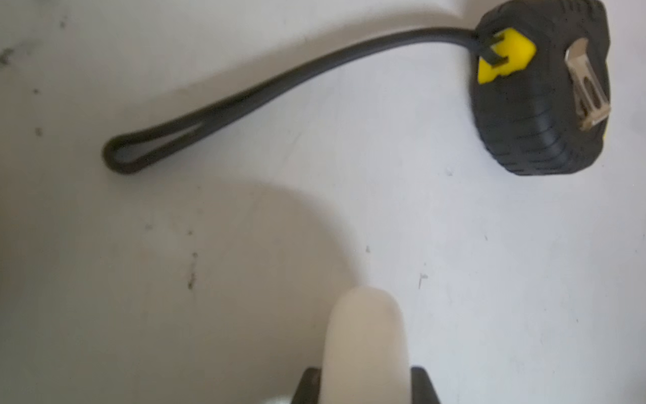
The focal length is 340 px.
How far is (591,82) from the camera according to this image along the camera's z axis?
126 millimetres

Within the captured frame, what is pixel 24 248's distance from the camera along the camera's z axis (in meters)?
0.078

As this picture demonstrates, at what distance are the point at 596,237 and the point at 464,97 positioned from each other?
0.463ft

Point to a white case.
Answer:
(364, 329)

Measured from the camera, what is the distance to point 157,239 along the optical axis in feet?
0.291

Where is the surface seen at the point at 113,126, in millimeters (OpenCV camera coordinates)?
(-47, -16, 84)

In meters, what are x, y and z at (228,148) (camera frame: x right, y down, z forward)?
(-0.025, -0.014, 0.095)

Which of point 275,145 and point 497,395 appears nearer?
point 275,145

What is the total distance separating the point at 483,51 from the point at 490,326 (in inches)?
4.36

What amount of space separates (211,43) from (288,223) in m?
0.050

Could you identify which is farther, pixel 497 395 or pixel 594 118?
pixel 497 395

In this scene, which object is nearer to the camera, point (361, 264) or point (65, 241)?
point (65, 241)

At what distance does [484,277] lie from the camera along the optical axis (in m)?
0.143

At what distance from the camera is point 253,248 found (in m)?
0.099

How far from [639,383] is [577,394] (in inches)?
3.85

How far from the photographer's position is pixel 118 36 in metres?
0.085

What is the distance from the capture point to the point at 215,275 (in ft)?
0.310

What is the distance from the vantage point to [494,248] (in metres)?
0.146
